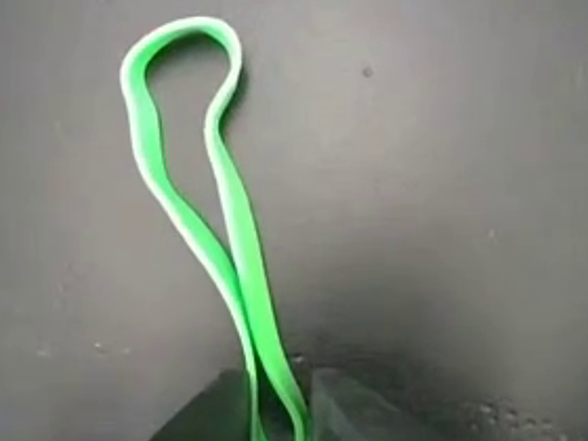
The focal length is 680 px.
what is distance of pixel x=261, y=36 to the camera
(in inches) 5
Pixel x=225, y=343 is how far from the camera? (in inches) 5
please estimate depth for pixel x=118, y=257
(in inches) 5
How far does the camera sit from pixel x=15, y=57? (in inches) 5
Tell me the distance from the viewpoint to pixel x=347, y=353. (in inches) 4
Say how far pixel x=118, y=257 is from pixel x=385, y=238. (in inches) 2
